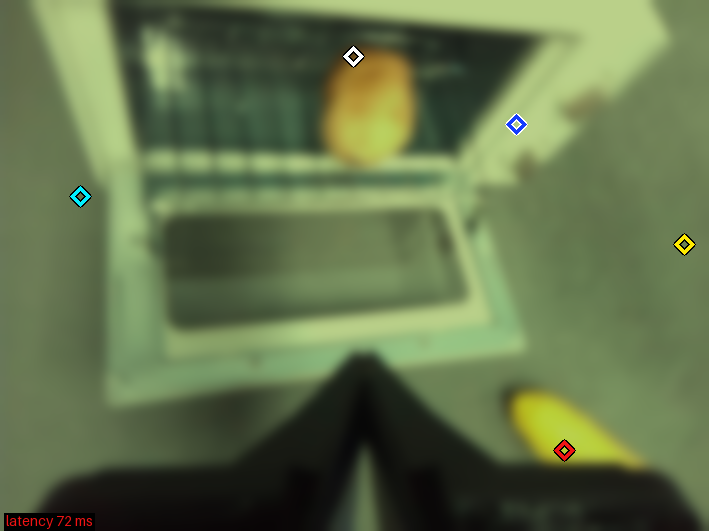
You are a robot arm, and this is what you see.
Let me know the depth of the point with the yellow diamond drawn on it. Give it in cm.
About 54.6 cm
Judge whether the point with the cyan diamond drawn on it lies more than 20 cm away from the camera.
Yes
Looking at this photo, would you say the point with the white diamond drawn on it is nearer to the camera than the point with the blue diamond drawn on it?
Yes
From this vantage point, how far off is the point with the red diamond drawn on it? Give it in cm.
About 37.9 cm
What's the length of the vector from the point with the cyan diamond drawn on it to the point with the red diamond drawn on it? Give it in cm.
About 41.6 cm
